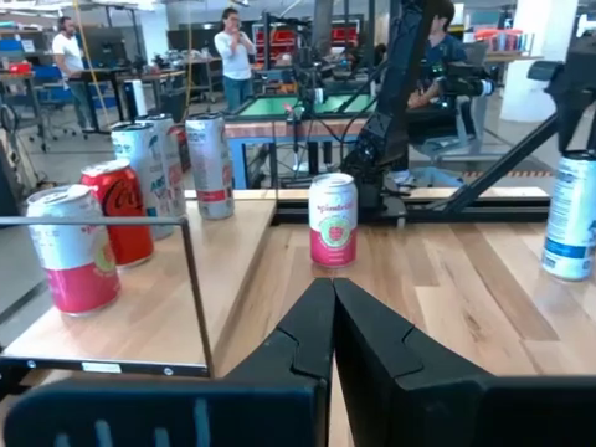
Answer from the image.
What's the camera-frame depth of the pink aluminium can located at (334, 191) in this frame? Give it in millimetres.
approx. 518 mm
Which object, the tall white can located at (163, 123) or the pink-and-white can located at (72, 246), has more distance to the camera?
the tall white can
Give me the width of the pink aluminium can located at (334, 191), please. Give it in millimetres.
approx. 63 mm
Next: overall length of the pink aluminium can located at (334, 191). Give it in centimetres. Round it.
approx. 13 cm
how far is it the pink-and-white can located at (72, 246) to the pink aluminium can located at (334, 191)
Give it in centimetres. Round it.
approx. 30 cm
